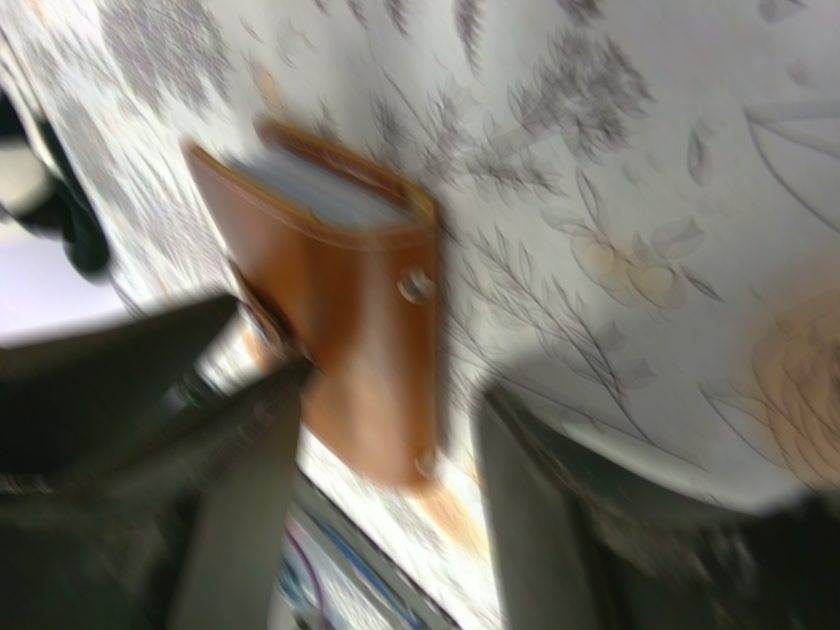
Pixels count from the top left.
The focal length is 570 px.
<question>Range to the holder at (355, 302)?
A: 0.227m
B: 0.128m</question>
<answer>B</answer>
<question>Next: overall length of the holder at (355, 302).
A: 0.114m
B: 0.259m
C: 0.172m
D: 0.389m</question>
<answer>A</answer>
